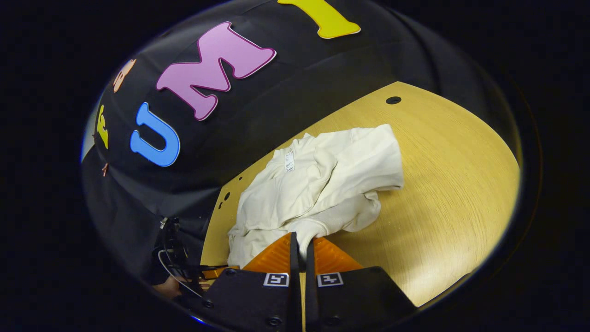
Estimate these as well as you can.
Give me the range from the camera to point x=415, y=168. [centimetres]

Maybe 21.2 cm.

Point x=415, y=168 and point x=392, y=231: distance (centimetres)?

I get 13.7 cm.

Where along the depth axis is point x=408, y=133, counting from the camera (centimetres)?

Point x=408, y=133 sits about 26.5 cm away.

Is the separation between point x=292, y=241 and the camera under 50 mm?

no

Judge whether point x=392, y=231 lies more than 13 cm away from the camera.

yes

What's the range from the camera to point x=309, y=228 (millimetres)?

131 mm.

